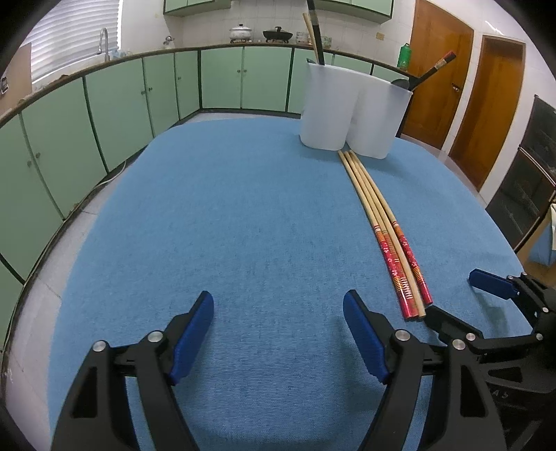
Work out how far the spot at <191, 167> is from the camera's viewpoint.
A) 23 cm
B) 11 cm
A
Okay, how far behind the spot at <139, 347> does the spot at <250, 201> sit?
A) 28 cm
B) 3 cm
C) 13 cm
D) 6 cm
C
Tell me whether the spot at <396, 396> is closer to the camera than the spot at <197, 394>.
A) Yes
B) No
A
How far do you reckon the spot at <250, 201> is from the spot at <338, 68>?
A) 19 cm
B) 37 cm
A
